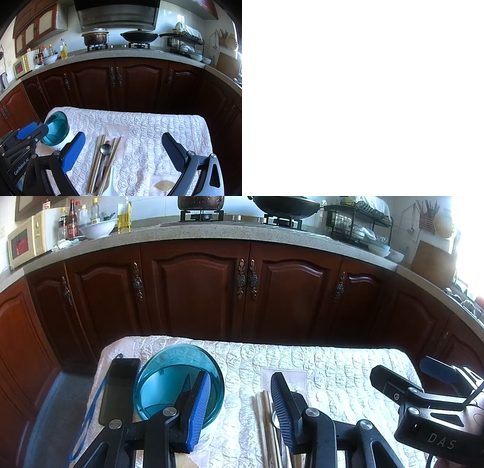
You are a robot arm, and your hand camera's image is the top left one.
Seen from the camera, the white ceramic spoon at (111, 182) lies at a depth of 22 cm.
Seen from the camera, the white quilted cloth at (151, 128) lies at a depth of 35 cm.
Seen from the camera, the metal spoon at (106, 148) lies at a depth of 30 cm.
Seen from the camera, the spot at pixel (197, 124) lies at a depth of 32 cm.
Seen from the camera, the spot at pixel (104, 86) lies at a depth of 71 cm.
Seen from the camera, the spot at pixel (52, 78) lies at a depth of 64 cm.
